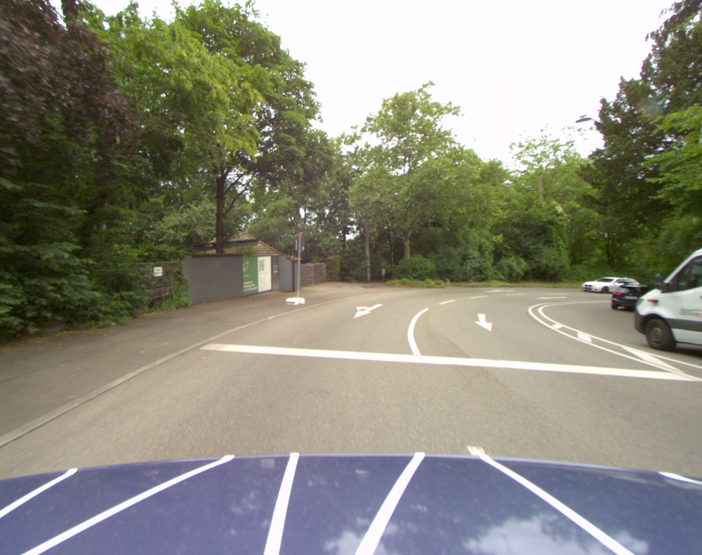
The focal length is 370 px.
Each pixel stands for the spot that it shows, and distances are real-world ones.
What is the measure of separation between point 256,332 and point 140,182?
1063 centimetres

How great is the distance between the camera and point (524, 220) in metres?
39.0

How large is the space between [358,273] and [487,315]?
17816 millimetres

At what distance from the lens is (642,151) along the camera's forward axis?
2224 cm

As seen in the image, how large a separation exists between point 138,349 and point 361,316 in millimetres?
8282

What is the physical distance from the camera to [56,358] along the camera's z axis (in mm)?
5738

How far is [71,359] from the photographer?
5.73 metres

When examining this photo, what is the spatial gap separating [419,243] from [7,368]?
127 feet

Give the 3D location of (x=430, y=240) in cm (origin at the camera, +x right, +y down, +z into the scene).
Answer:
(743, -369, 3800)

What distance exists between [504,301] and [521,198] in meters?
20.3

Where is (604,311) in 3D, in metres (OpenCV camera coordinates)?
(14.19, 1.90, 23.78)

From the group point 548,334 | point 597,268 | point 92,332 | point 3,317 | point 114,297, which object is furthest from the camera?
point 597,268

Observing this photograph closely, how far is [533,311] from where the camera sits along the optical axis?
2057 centimetres

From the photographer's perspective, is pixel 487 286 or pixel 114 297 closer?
pixel 114 297

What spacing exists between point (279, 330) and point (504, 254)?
3696 centimetres

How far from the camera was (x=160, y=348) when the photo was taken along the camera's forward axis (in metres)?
6.83

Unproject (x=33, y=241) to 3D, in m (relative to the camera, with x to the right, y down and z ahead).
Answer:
(-5.89, -0.67, 6.02)

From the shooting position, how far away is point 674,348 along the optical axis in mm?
8806

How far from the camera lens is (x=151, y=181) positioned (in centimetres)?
1699

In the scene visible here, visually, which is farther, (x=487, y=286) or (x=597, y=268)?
(x=597, y=268)

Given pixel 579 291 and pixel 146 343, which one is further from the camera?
pixel 579 291

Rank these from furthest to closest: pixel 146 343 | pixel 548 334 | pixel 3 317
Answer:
pixel 548 334 → pixel 146 343 → pixel 3 317

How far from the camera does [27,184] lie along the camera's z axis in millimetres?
6293
